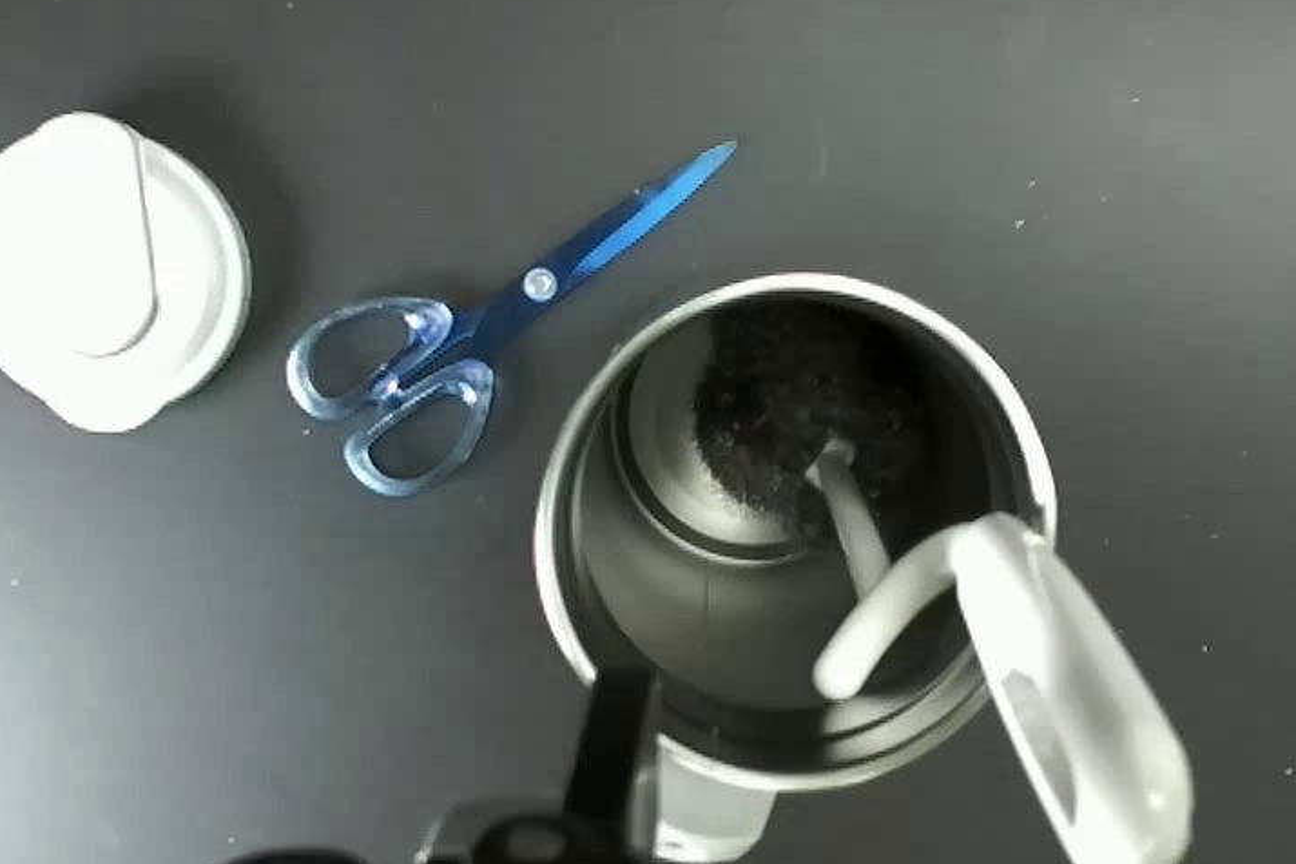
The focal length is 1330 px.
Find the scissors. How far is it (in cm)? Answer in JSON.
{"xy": [446, 361], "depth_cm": 43.2}
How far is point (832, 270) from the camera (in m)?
0.43
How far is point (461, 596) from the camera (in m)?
0.45
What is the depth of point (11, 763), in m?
0.46
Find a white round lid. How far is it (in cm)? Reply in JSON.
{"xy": [100, 252], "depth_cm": 41.0}
